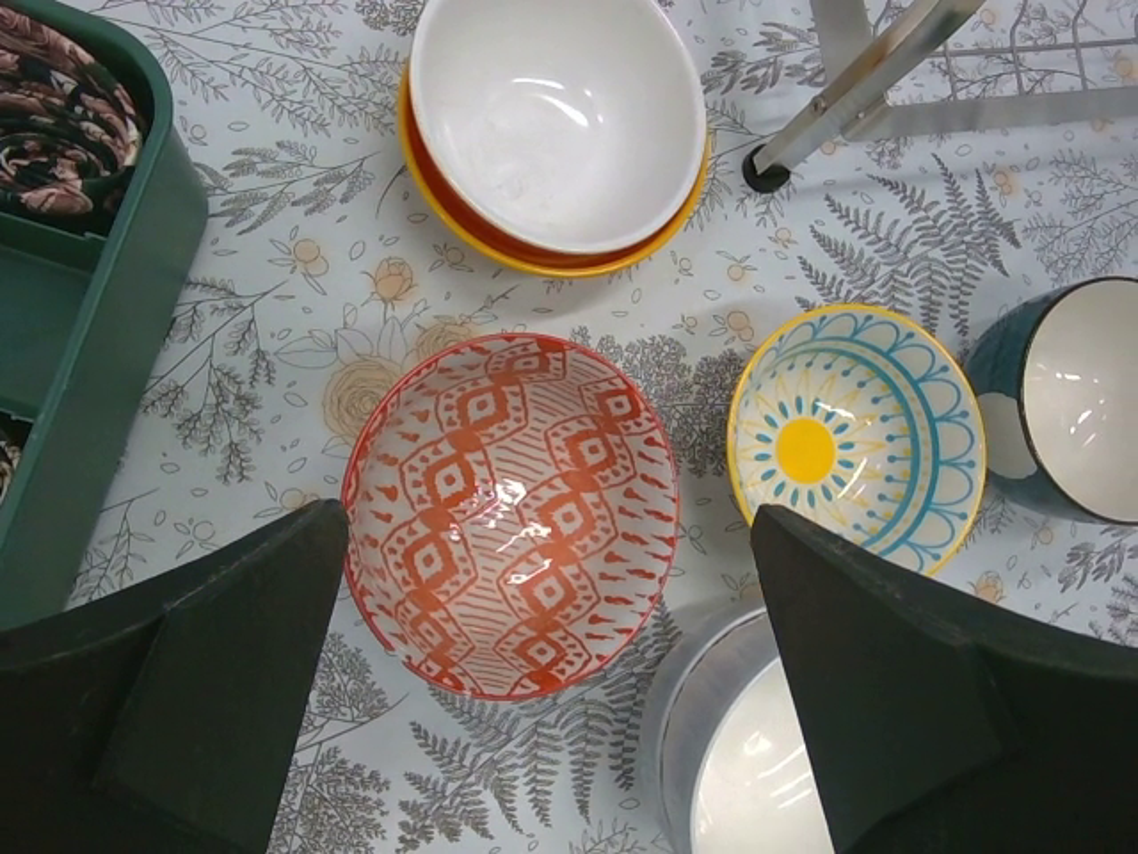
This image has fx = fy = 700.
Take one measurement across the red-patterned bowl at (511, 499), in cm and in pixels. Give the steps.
Physical span ≈ 11.5 cm
Edges: (510, 335), (510, 698)
Span in the image = 698 - 335 = 363 px
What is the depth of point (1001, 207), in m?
0.378
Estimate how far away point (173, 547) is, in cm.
28.2
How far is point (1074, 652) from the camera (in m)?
0.071
